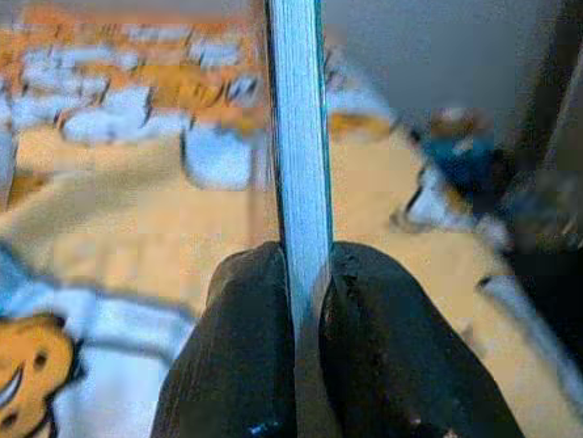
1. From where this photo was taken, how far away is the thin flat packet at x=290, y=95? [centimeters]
9.5 centimeters
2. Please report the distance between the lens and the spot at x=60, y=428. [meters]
0.310 meters
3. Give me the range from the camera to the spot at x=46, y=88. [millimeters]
833 millimeters
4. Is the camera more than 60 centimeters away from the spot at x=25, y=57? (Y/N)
Y
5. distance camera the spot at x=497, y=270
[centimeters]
45.5 centimeters
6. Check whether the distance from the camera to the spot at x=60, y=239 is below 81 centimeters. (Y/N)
Y
